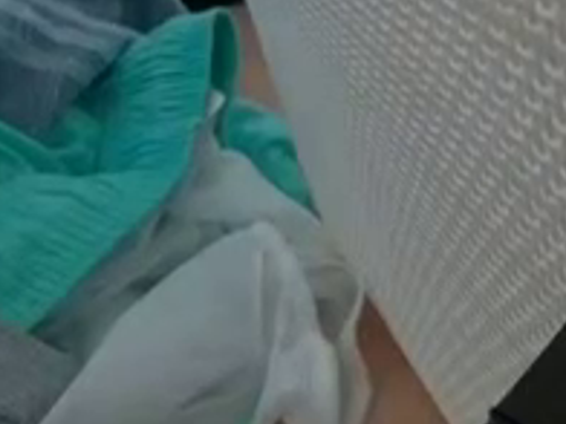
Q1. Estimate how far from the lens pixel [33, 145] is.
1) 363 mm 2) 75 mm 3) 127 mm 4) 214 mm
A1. 1

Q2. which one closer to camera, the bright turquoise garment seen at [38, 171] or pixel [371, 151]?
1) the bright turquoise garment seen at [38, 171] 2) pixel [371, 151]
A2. 2

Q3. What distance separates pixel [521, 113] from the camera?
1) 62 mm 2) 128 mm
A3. 2

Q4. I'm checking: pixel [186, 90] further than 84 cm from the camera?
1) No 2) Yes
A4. 1

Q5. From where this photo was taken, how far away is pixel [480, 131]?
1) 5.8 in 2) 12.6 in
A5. 1

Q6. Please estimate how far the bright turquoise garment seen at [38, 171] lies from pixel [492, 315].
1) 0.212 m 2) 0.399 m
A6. 1

